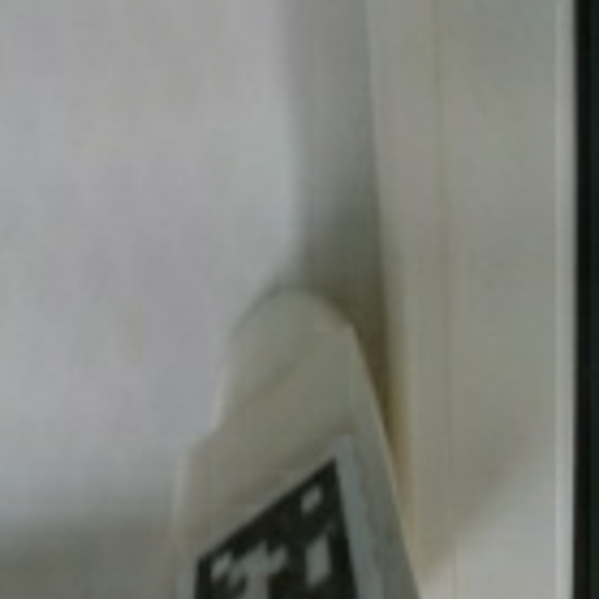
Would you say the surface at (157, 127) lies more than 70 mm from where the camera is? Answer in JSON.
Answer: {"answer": true}
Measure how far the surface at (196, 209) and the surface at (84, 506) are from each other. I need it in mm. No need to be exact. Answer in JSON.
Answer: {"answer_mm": 43}
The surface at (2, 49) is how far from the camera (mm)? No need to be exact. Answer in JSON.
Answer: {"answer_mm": 127}
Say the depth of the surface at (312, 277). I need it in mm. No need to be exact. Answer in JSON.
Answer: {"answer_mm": 136}
